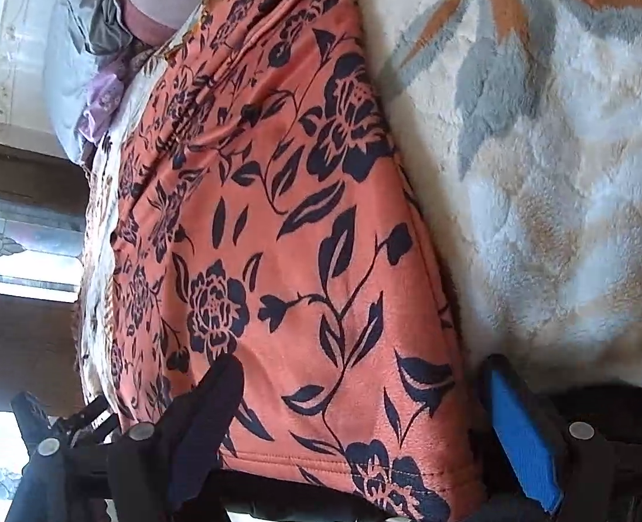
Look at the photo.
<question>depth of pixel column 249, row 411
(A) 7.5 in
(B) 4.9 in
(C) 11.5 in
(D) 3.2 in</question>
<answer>(A)</answer>
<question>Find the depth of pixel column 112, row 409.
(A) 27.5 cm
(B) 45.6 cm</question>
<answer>(B)</answer>
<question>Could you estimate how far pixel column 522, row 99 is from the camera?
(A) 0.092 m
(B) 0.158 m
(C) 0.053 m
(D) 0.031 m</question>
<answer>(A)</answer>
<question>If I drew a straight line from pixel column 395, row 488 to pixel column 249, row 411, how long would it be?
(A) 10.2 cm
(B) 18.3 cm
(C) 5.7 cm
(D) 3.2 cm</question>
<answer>(A)</answer>
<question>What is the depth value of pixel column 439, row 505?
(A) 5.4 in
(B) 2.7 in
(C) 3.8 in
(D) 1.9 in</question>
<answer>(C)</answer>
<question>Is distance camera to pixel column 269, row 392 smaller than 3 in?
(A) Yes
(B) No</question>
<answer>(B)</answer>
